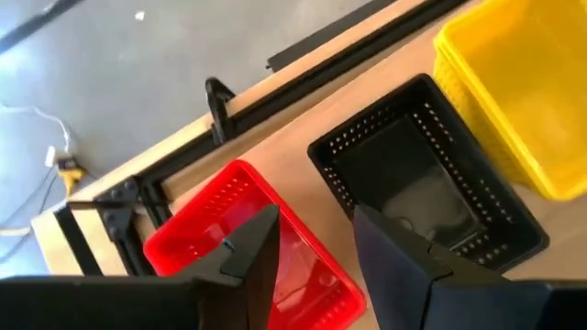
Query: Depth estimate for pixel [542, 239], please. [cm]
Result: 20.8 cm
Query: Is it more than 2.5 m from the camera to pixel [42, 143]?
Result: nope
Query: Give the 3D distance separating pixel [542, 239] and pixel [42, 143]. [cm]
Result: 179.7 cm
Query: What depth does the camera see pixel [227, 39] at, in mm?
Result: 1313 mm
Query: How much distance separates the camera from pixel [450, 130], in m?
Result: 0.243 m
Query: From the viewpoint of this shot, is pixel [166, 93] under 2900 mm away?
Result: yep
